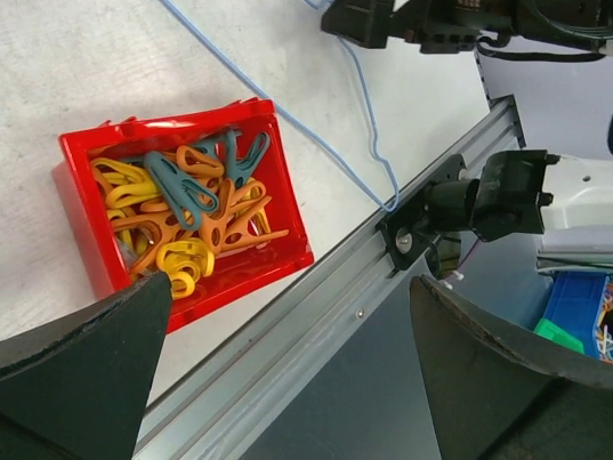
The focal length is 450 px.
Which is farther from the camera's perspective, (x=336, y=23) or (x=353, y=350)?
(x=353, y=350)

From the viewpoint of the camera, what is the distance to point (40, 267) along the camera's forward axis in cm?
28.1

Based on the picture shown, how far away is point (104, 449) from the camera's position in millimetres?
101

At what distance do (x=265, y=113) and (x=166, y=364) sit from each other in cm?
19.7

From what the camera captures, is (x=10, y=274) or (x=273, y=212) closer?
(x=10, y=274)

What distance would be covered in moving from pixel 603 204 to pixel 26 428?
1.520 feet

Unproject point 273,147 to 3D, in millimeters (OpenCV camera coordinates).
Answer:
(-26, -64, 353)

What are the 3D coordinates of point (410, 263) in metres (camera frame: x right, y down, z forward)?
(0.122, 0.039, 0.529)

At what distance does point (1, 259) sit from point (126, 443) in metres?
0.210

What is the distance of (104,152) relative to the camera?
0.258 metres

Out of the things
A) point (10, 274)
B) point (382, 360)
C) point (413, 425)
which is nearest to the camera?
point (10, 274)

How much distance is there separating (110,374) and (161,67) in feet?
0.949

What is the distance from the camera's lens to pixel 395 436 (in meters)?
0.512

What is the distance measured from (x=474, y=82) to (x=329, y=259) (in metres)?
0.393

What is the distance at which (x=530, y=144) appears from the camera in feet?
2.464

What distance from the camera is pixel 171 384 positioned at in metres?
0.335

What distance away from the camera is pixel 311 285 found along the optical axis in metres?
0.434

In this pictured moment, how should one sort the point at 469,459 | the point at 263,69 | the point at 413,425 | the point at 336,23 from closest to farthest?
1. the point at 469,459
2. the point at 336,23
3. the point at 263,69
4. the point at 413,425

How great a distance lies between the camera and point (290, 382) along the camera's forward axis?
413 millimetres

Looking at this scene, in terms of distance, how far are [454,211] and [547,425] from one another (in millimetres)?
472

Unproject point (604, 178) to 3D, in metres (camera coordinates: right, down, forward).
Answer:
(0.274, -0.047, 0.407)

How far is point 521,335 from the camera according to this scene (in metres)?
0.093

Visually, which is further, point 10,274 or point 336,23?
point 336,23
